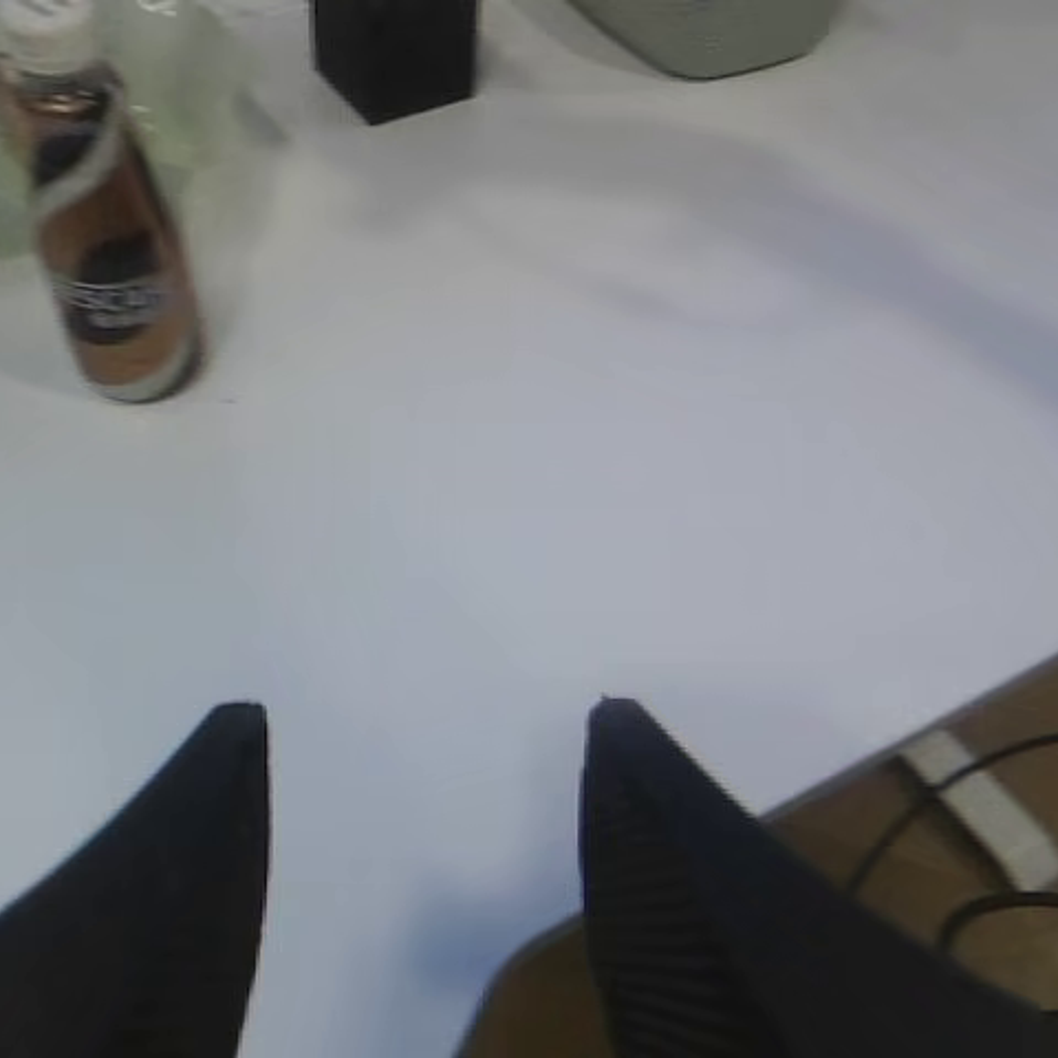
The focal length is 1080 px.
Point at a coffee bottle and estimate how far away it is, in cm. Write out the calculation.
Location: (109, 243)
Opposite edges: (33, 215), (152, 175)
Size in pixels = √((152 − 33)² + (215 − 175)²) = 126 px
Real size ≈ 4.7 cm
Depth = focal length × real size ÷ size in pixels = 1080 × 4.7 ÷ 126 = 40.3 cm
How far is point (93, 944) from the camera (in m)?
0.073
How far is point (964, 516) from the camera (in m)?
0.442
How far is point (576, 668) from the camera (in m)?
0.395
